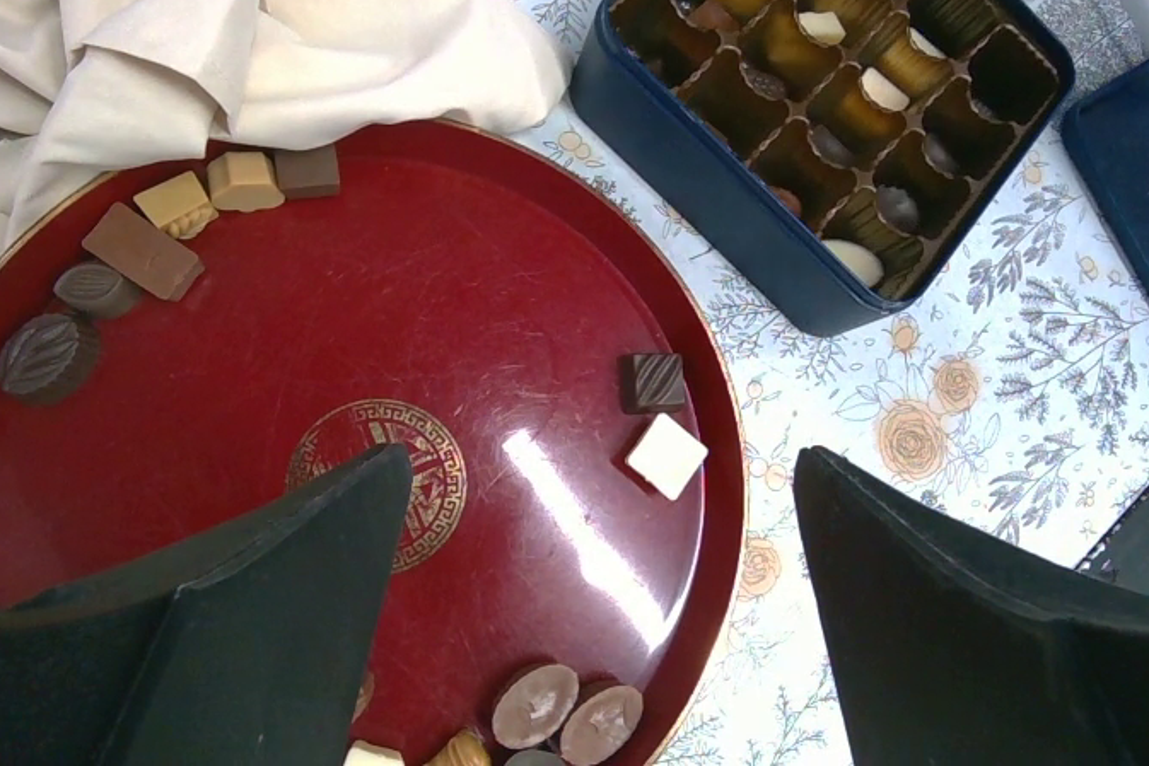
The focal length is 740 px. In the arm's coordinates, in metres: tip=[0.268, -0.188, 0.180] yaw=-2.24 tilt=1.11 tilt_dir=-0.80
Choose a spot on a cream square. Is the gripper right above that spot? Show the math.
Cream square: pixel (666, 454)
Spot straight below the gripper: (504, 492)
Error right in the picture ~ 0.066 m
Error up in the picture ~ 0.017 m
Picture right, in the arm's axes = (cos(yaw), sin(yaw)) = (cos(-2.24), sin(-2.24)) = (-0.620, -0.784)
Picture up, in the arm's axes = (-sin(yaw), cos(yaw)) = (0.784, -0.620)
Move = error right * picture right + error up * picture up = 0.066 * (-0.620, -0.784) + 0.017 * (0.784, -0.620) = (-0.028, -0.062) m
New position = tip + move = (0.268, -0.188) + (-0.028, -0.062) = (0.240, -0.250) m
Distance to move = sqrt((-0.028)**2 + (-0.062)**2) = 0.068 m
Lined up (within 0.02 m)? 0.068 >= 0.02, so no
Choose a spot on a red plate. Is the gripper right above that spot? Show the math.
Red plate: pixel (415, 313)
Spot straight below the gripper: (504, 492)
Error right in the picture ~ -0.040 m
Error up in the picture ~ 0.073 m
Picture right, in the arm's axes = (cos(yaw), sin(yaw)) = (cos(-2.24), sin(-2.24)) = (-0.620, -0.784)
Picture up, in the arm's axes = (-sin(yaw), cos(yaw)) = (0.784, -0.620)
Move = error right * picture right + error up * picture up = -0.040 * (-0.620, -0.784) + 0.073 * (0.784, -0.620) = (0.082, -0.014) m
New position = tip + move = (0.268, -0.188) + (0.082, -0.014) = (0.350, -0.202) m
Distance to move = sqrt(0.082**2 + (-0.014)**2) = 0.083 m
Lined up (within 0.02 m)? 0.083 >= 0.02, so no
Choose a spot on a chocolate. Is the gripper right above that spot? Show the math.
Chocolate: pixel (53, 347)
Spot straight below the gripper: (504, 492)
Error right in the picture ~ -0.164 m
Error up in the picture ~ 0.048 m
Picture right, in the arm's axes = (cos(yaw), sin(yaw)) = (cos(-2.24), sin(-2.24)) = (-0.620, -0.784)
Picture up, in the arm's axes = (-sin(yaw), cos(yaw)) = (0.784, -0.620)
Move = error right * picture right + error up * picture up = -0.164 * (-0.620, -0.784) + 0.048 * (0.784, -0.620) = (0.139, 0.099) m
New position = tip + move = (0.268, -0.188) + (0.139, 0.099) = (0.407, -0.089) m
Distance to move = sqrt(0.139**2 + 0.099**2) = 0.171 m
Lined up (within 0.02 m)? 0.171 >= 0.02, so no
